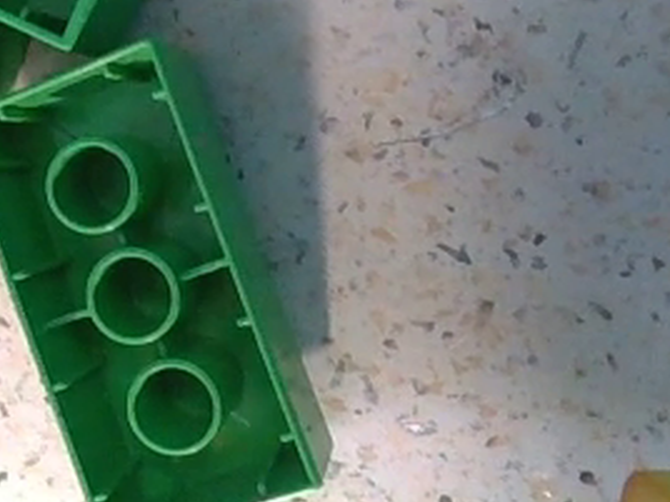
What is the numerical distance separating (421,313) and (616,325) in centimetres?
2.8

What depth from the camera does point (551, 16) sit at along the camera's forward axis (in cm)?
14.4

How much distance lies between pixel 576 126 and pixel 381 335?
42mm

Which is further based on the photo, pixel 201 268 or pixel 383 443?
pixel 383 443

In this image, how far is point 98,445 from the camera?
0.444ft

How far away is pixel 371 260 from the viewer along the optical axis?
5.91 inches

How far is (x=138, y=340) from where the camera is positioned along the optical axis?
0.131 m

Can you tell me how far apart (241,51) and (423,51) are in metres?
0.028

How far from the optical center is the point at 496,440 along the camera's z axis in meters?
0.152

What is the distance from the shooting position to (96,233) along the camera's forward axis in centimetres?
13.0

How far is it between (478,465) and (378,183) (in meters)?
0.045

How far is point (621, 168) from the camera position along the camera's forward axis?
5.73 inches

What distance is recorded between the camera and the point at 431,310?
0.150m

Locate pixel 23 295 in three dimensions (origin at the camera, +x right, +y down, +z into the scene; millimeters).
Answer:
(-43, 6, 132)

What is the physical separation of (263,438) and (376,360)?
0.023 meters

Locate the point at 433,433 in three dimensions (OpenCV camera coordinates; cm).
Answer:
(1.5, 2.7, 15.2)

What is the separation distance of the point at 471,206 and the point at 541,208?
0.033 feet

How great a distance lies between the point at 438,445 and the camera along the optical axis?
152mm

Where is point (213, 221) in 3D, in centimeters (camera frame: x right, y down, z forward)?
(-1.6, -0.4, 12.7)
